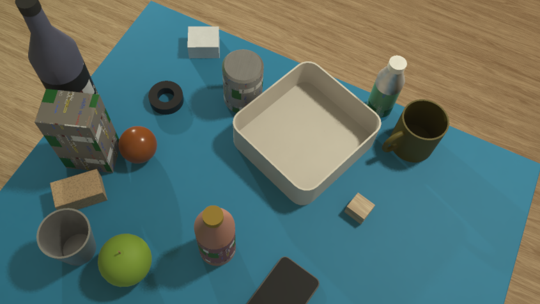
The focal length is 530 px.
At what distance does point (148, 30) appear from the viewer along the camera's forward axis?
3.587 feet

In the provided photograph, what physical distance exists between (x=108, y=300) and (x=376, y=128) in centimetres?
54.5

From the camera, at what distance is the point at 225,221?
0.773 m

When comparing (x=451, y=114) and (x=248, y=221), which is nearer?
(x=248, y=221)

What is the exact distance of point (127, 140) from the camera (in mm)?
903

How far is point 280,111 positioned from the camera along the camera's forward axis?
1015mm

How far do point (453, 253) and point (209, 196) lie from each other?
0.432 metres

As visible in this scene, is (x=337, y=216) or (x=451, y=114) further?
(x=451, y=114)

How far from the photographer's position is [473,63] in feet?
7.480

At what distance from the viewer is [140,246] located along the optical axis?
81.8cm

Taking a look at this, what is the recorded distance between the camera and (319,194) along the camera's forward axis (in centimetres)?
93.3

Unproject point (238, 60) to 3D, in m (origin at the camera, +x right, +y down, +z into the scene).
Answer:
(-0.057, -0.162, 0.934)

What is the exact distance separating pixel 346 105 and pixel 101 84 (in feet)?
1.568

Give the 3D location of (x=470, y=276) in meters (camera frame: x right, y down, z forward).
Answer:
(0.338, 0.209, 0.888)

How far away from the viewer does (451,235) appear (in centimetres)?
91.9

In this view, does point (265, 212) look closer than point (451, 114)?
Yes

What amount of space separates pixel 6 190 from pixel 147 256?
30.2 cm

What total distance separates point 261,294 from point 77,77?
18.16 inches

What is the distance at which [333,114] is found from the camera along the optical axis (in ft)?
3.336

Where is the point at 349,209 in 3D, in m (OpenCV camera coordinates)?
(0.138, 0.099, 0.907)

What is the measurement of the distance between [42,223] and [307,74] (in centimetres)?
54.2
